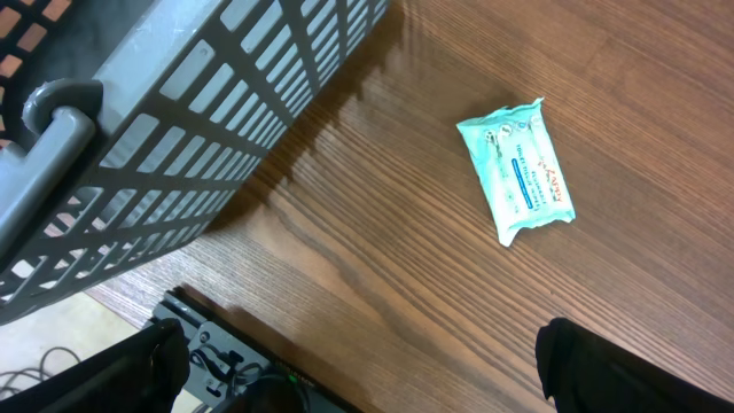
> how much further does the gripper need to advance to be level with the grey plastic lattice basket at pixel (208, 69)
Use millimetres. Leave out the unit.
92
> how much further does the gripper need to advance to be level with the wipes pack at pixel (506, 137)
Use millimetres. Leave out the unit.
269
> Operator question: how far should I jog the arm left/right and up/down to center on the grey plastic lattice basket at pixel (208, 69)? Use millimetres. Leave out the unit. Use signs: + is right and up.
-66, +56
> Is the wipes pack at pixel (506, 137) to the gripper's left or to its right?
right
